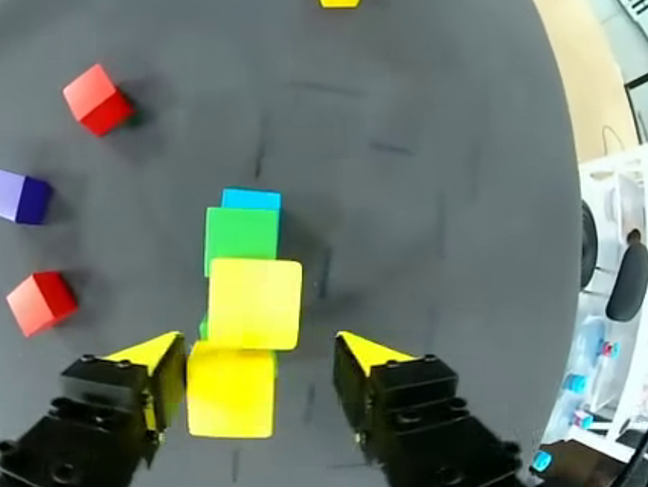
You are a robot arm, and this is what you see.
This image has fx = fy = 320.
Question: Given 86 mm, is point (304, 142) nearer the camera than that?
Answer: no

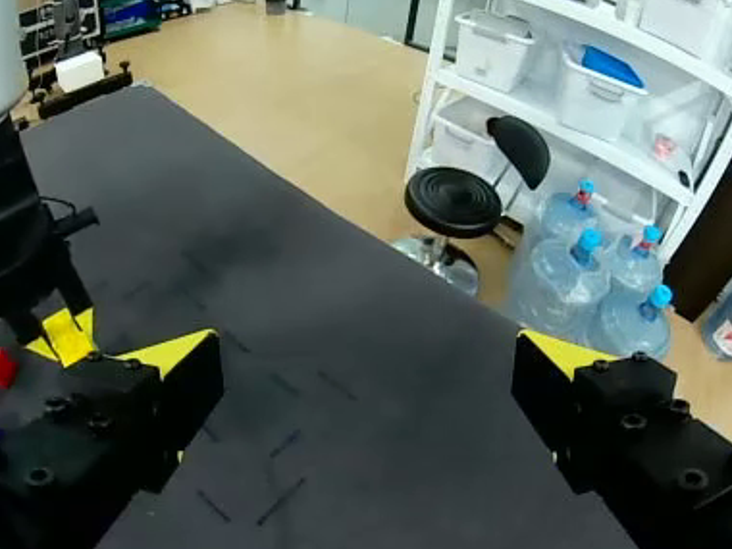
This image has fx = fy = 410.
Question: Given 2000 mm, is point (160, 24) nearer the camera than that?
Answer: no

